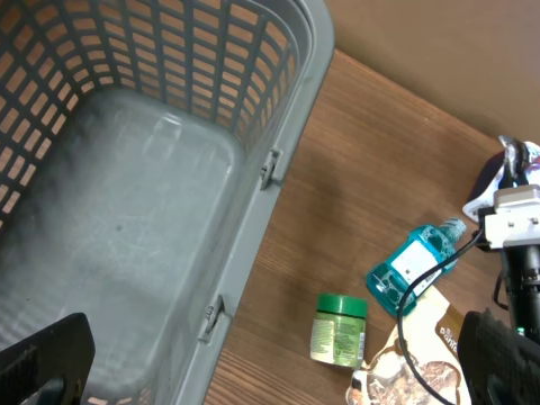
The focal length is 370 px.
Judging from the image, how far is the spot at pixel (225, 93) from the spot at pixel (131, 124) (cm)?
17

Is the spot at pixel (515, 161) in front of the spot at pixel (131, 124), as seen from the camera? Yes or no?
Yes.

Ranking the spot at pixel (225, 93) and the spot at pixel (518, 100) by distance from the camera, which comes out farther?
spot at pixel (518, 100)

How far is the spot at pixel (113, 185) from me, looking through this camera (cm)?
49

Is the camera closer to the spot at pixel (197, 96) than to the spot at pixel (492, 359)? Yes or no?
No.

